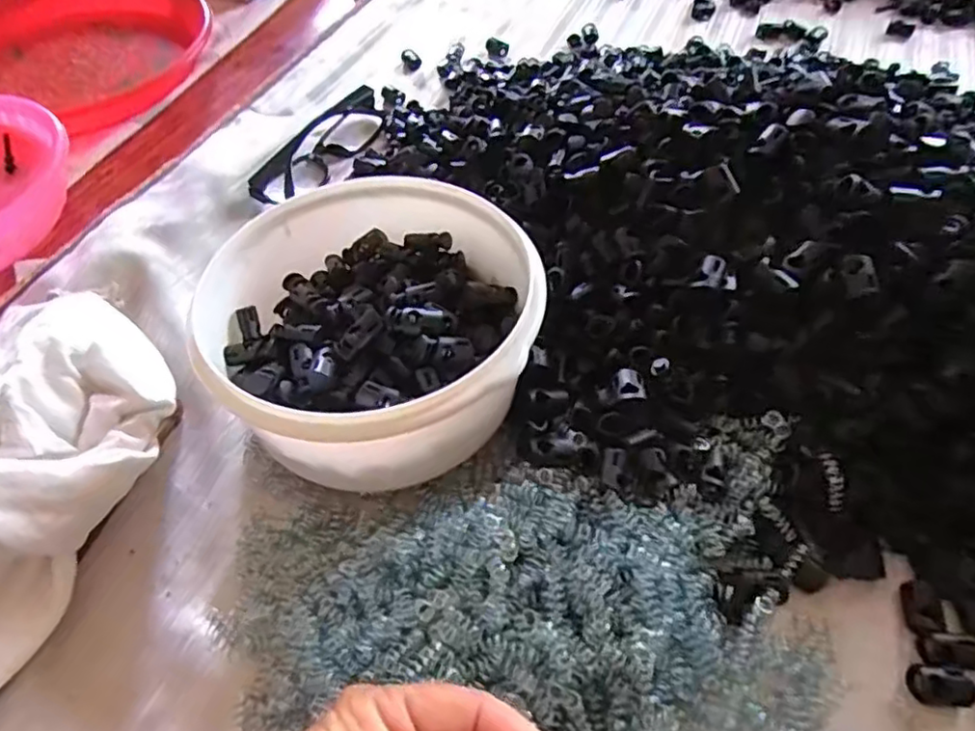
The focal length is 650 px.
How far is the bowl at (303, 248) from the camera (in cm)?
33.0
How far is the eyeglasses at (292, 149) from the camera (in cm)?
47.5
